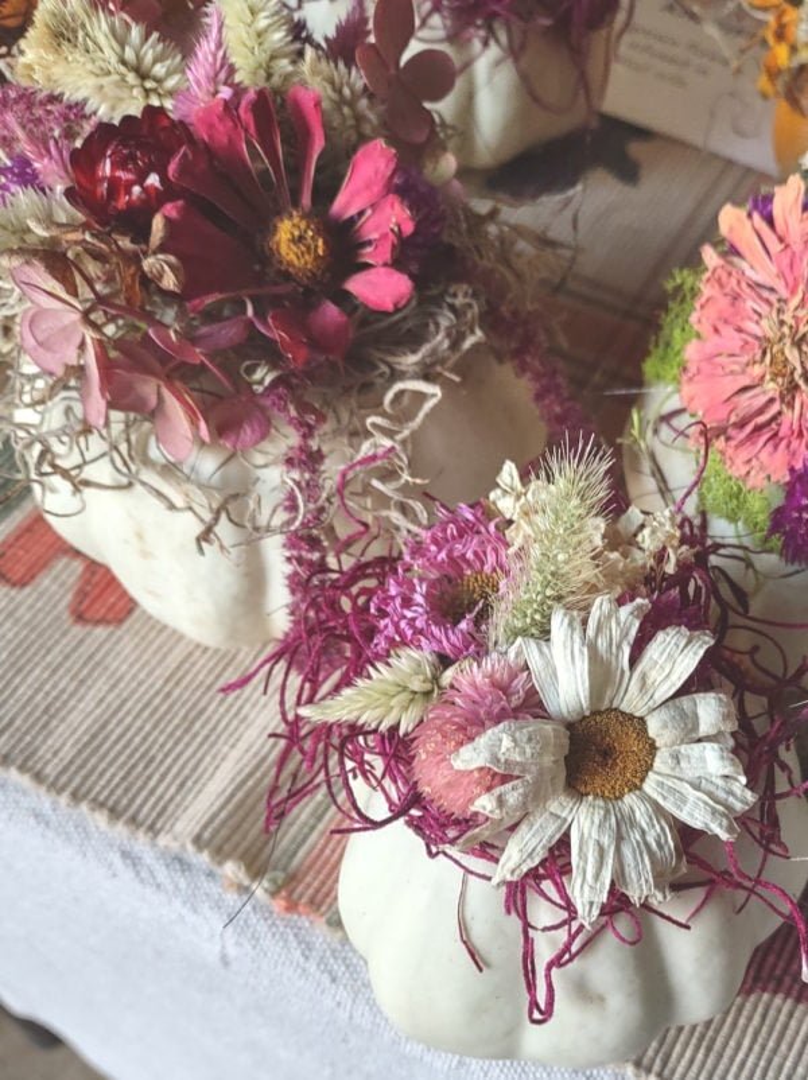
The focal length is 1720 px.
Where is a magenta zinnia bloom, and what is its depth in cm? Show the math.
Pixel: (286, 224)
Edge pixels: (194, 116), (375, 310)
Size in the image = sqrt((375 - 194)**2 + (310 - 116)**2) = 265 px
True size ~ 4.6 cm
Depth = focal length * true size / size in the image = 1720 * 4.6 / 265 = 29.9 cm
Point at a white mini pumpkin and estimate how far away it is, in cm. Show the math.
Pixel: (255, 567)
Edge pixels: (81, 551), (542, 426)
Size in the image = sqrt((542 - 81)**2 + (551 - 426)**2) = 478 px
True size ~ 9.5 cm
Depth = focal length * true size / size in the image = 1720 * 9.5 / 478 = 34.2 cm
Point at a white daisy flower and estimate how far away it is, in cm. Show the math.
Pixel: (612, 758)
Edge pixels: (579, 917), (647, 602)
Size in the image = sqrt((647 - 579)**2 + (917 - 602)**2) = 322 px
True size ~ 4.8 cm
Depth = focal length * true size / size in the image = 1720 * 4.8 / 322 = 25.6 cm
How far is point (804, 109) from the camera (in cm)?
38.8
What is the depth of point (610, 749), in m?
0.258
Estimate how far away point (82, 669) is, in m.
0.380
